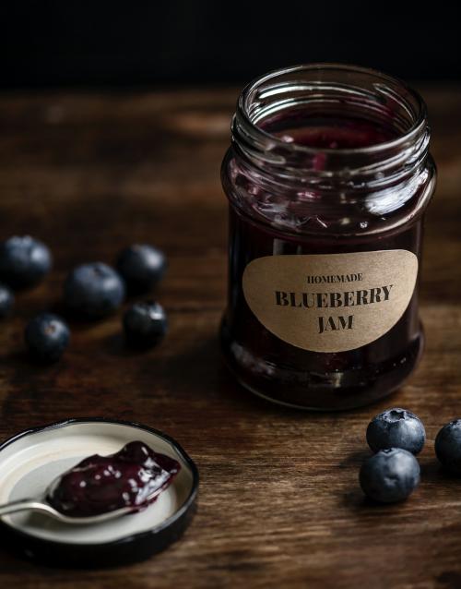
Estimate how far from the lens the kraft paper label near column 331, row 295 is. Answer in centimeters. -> Somewhere near 43.9 cm.
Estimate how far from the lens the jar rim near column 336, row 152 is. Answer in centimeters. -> Somewhere near 42.2 cm.
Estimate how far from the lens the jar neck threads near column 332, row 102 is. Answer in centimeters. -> Somewhere near 47.3 cm.
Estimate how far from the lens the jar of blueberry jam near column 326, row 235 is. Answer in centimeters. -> Somewhere near 43.2 cm.
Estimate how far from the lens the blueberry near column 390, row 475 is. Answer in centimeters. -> Somewhere near 42.6 cm.
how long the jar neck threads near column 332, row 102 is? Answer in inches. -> Around 2.4 in, longest side.
